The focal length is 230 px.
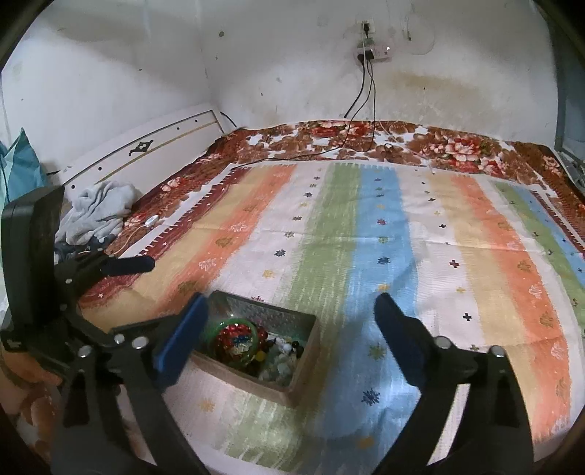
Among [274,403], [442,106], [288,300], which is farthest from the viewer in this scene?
[442,106]

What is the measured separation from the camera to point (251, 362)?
9.54 inches

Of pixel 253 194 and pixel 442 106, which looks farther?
pixel 442 106

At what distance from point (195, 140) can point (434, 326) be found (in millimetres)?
1304

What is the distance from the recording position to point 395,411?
173 mm

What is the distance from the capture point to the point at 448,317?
0.824 feet

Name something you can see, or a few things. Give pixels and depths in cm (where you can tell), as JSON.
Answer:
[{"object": "striped cloth", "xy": [384, 237], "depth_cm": 42.0}, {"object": "green bangle", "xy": [234, 323]}, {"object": "floral blanket", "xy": [453, 149], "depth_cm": 72.8}]

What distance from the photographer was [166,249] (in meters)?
0.48

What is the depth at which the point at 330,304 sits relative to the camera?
31.7 cm

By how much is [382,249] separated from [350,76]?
96.9cm

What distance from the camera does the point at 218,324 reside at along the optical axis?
28.8cm

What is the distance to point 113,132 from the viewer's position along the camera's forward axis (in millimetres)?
682

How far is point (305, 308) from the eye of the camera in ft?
1.04

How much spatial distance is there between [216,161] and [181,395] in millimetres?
946

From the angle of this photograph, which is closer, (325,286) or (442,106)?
(325,286)

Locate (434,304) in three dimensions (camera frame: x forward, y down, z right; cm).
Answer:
(27.7, 10.1, 21.2)

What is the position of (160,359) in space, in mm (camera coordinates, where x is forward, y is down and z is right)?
(61, 44, -47)

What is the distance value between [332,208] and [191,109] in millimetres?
1088
